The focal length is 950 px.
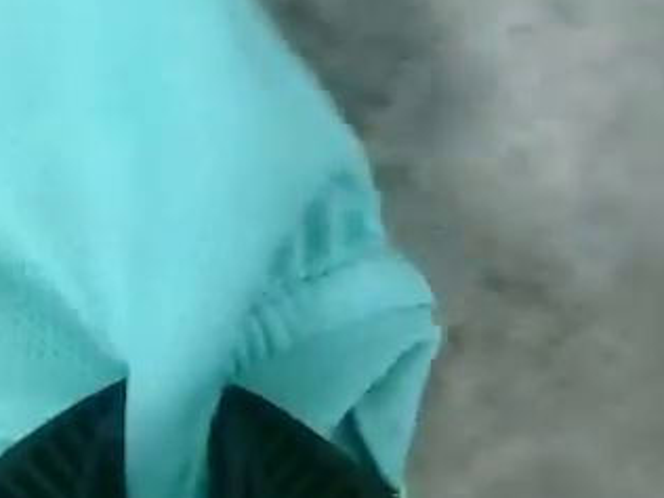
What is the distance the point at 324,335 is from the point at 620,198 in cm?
5.6

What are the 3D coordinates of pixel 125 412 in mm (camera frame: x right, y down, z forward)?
(-28, 22, 127)

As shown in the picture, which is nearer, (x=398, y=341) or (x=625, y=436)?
(x=398, y=341)

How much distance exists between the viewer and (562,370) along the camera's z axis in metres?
0.17

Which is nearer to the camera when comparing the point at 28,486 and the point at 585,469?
the point at 28,486

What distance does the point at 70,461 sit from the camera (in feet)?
0.36

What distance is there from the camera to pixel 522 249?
0.527 feet

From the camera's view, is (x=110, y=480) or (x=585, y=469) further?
(x=585, y=469)

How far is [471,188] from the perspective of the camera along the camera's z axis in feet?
0.51

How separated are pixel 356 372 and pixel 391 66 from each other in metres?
0.05

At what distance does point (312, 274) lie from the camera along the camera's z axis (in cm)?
13.7

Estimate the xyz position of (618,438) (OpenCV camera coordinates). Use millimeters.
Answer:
(51, 34, 180)

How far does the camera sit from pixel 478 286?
6.40 inches

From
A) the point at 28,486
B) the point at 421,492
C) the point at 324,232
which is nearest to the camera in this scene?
the point at 28,486

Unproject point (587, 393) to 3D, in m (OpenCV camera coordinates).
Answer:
(0.044, 0.025, 0.175)

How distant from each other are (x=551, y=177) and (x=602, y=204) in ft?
0.03

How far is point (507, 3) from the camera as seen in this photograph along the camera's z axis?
0.14 m

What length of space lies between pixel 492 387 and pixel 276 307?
52 mm

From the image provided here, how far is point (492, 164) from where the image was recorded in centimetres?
15.4

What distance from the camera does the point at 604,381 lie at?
0.571ft

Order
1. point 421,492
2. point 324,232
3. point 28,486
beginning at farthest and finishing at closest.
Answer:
point 421,492 > point 324,232 > point 28,486

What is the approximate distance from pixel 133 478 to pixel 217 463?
12mm

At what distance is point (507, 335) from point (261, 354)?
0.05 meters
